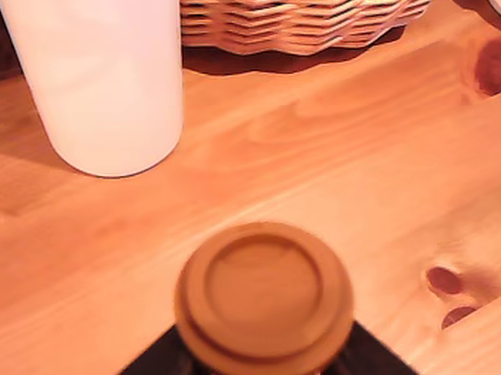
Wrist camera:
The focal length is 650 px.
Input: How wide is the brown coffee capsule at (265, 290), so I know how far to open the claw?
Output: Maybe 2.5 cm.
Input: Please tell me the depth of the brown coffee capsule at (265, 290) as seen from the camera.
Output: Approximately 9.6 cm.
